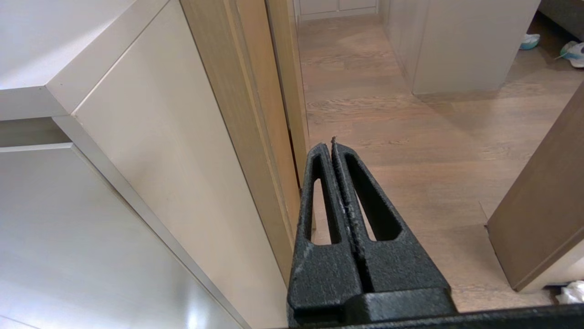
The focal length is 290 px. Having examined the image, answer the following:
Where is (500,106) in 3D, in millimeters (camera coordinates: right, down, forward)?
(1028, -296, 1445)

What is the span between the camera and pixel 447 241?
100.0 centimetres

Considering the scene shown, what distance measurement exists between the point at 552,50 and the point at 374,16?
45.64 inches

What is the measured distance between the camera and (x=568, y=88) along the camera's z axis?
1.488 meters

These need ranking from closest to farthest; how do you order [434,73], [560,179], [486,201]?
[560,179] < [486,201] < [434,73]

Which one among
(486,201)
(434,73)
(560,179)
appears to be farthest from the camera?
(434,73)

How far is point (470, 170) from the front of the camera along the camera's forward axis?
3.931 feet

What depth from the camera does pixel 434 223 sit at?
105.3cm

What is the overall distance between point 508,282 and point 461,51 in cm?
104.3

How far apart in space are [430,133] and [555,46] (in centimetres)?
117.3

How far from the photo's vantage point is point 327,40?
2.088 m

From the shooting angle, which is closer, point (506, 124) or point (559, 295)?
point (559, 295)

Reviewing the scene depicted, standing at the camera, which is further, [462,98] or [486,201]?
[462,98]

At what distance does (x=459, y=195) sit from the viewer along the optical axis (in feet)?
3.679

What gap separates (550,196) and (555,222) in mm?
62

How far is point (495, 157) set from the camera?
1234mm

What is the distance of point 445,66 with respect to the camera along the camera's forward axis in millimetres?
1462

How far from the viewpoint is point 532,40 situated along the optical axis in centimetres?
176.6

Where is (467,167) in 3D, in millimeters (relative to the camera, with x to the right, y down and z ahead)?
(722, 5, 1210)

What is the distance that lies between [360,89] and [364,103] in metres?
0.138

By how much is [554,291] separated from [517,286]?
0.364 feet

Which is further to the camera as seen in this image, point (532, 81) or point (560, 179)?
point (532, 81)

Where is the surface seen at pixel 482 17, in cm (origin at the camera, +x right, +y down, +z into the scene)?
(82.8, -64.9, 127.5)
